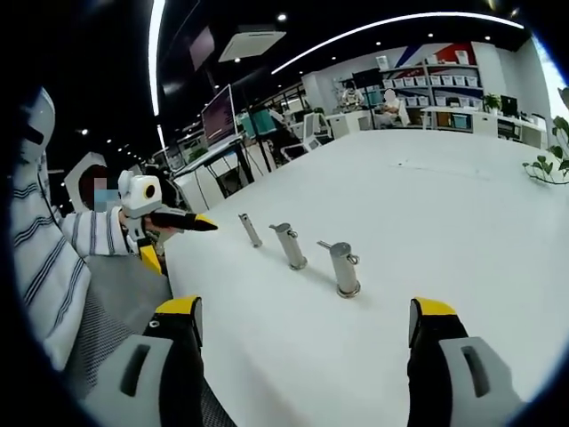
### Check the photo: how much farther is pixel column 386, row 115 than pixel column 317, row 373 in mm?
3093mm

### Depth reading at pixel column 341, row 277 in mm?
175mm

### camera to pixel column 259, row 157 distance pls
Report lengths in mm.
2134mm

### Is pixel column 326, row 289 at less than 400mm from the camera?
yes

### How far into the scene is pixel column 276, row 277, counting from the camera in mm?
244mm

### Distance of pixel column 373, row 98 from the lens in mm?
3130mm

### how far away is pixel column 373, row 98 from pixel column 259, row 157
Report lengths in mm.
2896mm

